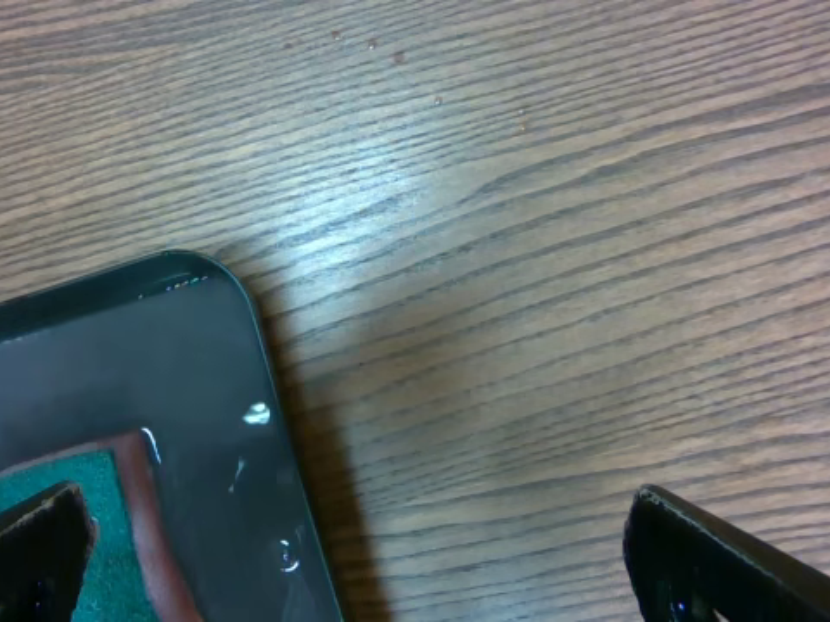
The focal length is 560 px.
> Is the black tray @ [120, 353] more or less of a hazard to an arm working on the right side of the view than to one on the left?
Less
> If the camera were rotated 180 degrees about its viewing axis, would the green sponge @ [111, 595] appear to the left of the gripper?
No
